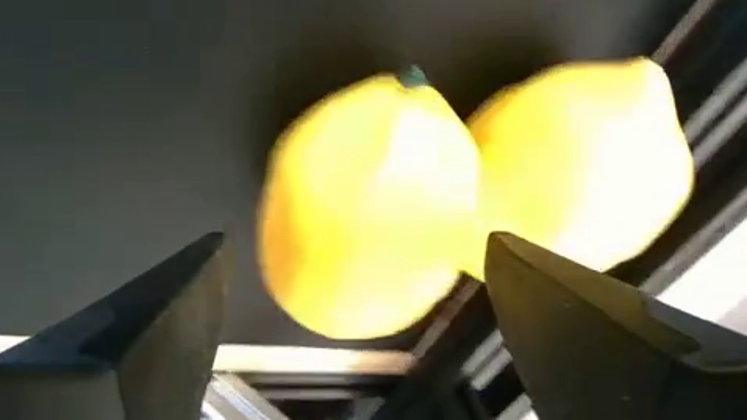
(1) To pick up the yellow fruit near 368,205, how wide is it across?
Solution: ~53 mm
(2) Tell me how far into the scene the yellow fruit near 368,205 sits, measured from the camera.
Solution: ~111 mm
